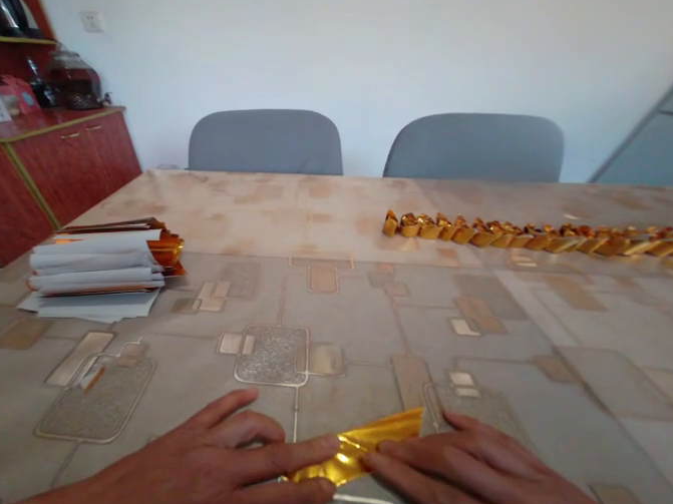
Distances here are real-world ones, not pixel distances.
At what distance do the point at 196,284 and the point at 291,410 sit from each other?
20.8cm

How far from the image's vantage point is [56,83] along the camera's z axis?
1.141m

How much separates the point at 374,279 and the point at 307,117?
0.626 meters

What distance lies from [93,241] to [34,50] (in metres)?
1.770

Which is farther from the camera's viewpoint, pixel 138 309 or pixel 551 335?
pixel 551 335

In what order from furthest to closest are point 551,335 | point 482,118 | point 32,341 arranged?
1. point 482,118
2. point 551,335
3. point 32,341

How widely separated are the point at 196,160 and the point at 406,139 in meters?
0.532

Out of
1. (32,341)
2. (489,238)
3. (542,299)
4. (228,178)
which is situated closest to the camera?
(32,341)

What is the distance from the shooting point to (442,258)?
0.498m

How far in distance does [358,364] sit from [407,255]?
0.235 meters

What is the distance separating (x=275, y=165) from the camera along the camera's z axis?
0.802m

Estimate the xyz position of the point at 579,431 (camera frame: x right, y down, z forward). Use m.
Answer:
(0.179, 0.180, 0.300)

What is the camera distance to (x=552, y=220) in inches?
25.14

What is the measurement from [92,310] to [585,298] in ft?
1.884

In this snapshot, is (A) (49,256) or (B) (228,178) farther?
(B) (228,178)

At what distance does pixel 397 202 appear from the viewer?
26.07 inches

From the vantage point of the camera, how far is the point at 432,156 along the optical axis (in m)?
0.803

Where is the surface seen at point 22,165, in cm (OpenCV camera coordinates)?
(-106.0, -38.6, 85.9)

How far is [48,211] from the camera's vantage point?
985 millimetres

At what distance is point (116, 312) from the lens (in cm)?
31.5

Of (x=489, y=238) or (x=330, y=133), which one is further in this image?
(x=330, y=133)

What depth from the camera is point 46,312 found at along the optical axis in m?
0.299

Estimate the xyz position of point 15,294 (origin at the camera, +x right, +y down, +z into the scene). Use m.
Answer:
(-0.374, 0.068, 0.310)
